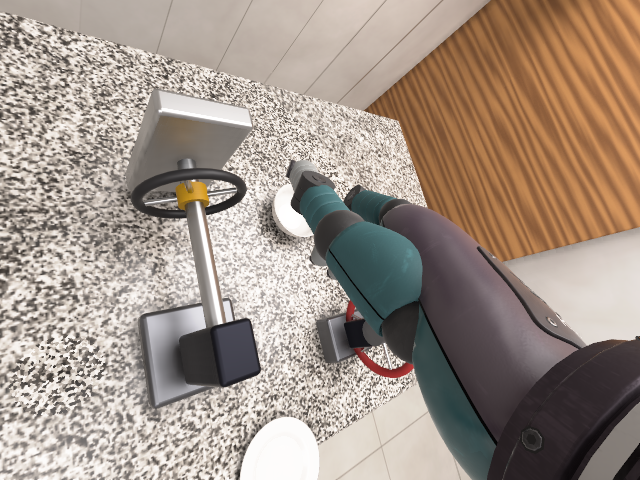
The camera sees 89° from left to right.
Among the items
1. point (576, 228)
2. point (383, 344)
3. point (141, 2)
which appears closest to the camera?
point (383, 344)

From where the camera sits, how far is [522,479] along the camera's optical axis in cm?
5.4

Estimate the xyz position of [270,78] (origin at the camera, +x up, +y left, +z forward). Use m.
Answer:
(0.963, 0.295, 1.926)

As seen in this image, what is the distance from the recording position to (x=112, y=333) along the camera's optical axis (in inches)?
20.48

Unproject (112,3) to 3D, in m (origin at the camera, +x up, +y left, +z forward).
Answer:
(0.950, 0.834, 1.298)

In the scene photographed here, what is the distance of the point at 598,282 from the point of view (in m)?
1.645

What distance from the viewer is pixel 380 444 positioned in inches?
72.12

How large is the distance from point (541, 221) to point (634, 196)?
0.357 m

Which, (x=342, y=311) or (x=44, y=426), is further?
(x=342, y=311)

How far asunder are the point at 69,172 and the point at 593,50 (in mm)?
2040

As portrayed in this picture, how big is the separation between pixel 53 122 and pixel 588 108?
6.496 ft

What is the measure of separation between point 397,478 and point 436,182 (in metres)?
1.771

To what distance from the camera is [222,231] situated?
69.1 centimetres

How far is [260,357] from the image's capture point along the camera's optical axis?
2.149 feet

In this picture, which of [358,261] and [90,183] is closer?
[358,261]

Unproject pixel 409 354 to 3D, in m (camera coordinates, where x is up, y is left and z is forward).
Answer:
(-0.033, -0.026, 0.094)

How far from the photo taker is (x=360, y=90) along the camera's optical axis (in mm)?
2259

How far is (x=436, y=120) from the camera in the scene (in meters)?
2.062

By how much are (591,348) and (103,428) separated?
0.614m

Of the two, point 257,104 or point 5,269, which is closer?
point 5,269

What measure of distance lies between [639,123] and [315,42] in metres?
1.540

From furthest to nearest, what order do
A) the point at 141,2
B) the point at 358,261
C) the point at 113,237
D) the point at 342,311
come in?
the point at 141,2, the point at 342,311, the point at 113,237, the point at 358,261

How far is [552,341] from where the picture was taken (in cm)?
7.5
